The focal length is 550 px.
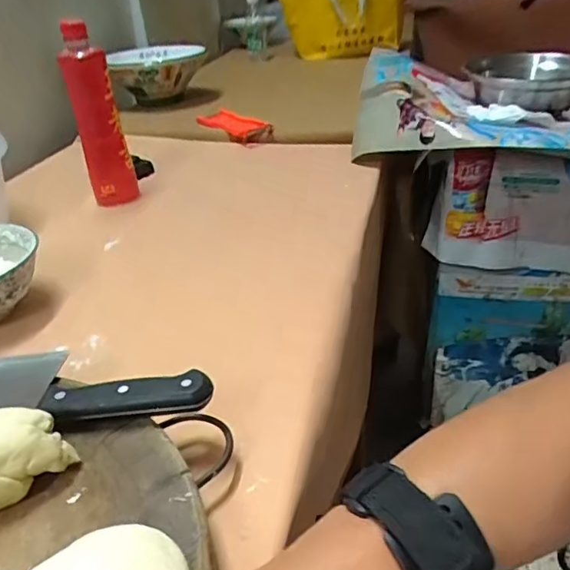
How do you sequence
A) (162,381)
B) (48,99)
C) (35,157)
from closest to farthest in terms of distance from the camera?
(162,381) → (48,99) → (35,157)

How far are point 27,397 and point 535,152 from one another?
67.3cm

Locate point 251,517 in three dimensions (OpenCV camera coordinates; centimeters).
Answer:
(-2.0, 14.3, 33.2)

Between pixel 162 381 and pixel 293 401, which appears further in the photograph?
pixel 293 401

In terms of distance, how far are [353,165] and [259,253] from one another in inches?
7.85

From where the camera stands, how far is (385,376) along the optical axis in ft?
3.505

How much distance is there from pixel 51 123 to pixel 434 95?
64.1 cm

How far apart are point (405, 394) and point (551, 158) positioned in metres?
0.534

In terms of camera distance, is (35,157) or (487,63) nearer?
(487,63)

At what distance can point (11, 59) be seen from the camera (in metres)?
0.879

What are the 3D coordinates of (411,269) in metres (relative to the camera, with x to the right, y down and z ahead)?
(0.220, -0.027, 0.945)

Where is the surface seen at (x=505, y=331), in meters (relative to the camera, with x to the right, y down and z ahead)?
(0.380, 0.080, 0.930)

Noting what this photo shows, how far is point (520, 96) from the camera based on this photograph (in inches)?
31.04

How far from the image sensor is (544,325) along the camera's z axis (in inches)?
35.60

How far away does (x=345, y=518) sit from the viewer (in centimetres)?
22.7

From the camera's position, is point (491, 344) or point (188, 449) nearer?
point (188, 449)

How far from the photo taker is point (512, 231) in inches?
32.97

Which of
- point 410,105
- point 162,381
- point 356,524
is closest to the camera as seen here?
point 356,524

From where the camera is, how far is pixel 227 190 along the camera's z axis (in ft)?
2.840

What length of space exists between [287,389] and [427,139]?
48.9cm

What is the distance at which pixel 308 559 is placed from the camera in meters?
0.212

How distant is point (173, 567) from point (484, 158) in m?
0.689

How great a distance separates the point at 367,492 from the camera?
0.223 m
